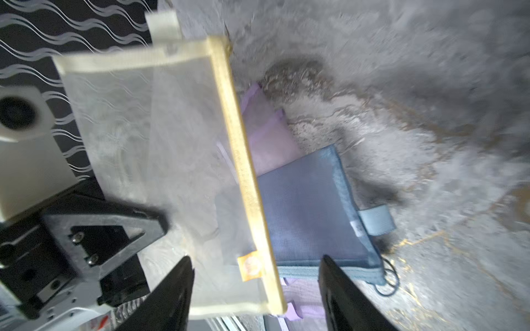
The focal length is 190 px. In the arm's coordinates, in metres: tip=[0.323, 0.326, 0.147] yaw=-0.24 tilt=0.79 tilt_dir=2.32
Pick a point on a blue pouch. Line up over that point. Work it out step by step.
Blue pouch: at (301, 206)
Where the gripper would land: (339, 208)
Gap right in the picture ≈ -0.046 m
Gap up in the picture ≈ -0.008 m
Picture right, in the arm's axes = (cos(yaw), sin(yaw)) = (cos(-0.24), sin(-0.24)) = (0.971, -0.238)
Picture up, in the arm's axes = (-sin(yaw), cos(yaw)) = (0.238, 0.971)
Move = gap right · picture right + gap up · picture up = -0.046 · (0.971, -0.238) + (-0.008) · (0.238, 0.971) = (-0.047, 0.003) m
Goal = tip + move = (0.323, 0.326) + (-0.047, 0.003) = (0.276, 0.329) m
Distance to move = √((-0.047)² + 0.003²) = 0.047 m
Lined up already (within 0.02 m)? 0.047 ≥ 0.02, so no
